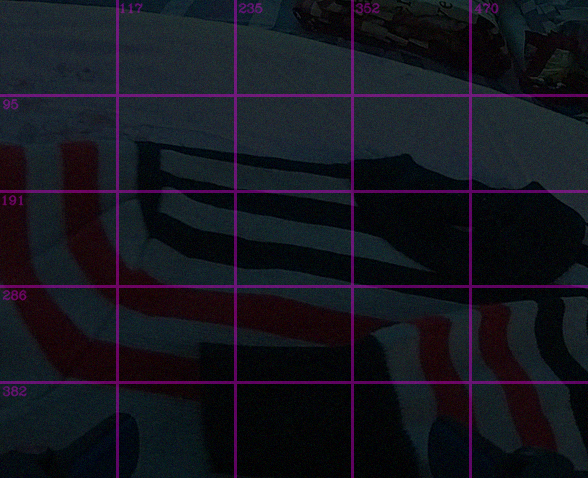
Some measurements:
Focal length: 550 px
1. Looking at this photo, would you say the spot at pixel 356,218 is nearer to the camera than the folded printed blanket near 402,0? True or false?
True.
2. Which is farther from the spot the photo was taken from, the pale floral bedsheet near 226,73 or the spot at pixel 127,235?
The pale floral bedsheet near 226,73.
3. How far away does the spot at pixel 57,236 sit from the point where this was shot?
Around 9.4 inches.
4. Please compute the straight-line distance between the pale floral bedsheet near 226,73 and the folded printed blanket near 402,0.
Around 35.5 inches.
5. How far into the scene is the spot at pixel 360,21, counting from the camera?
Around 46.8 inches.
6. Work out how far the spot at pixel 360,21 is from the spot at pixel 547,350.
Around 43.0 inches.
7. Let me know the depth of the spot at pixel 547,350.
Around 9.8 inches.
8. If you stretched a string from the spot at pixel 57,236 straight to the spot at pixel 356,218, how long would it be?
Around 6.2 inches.
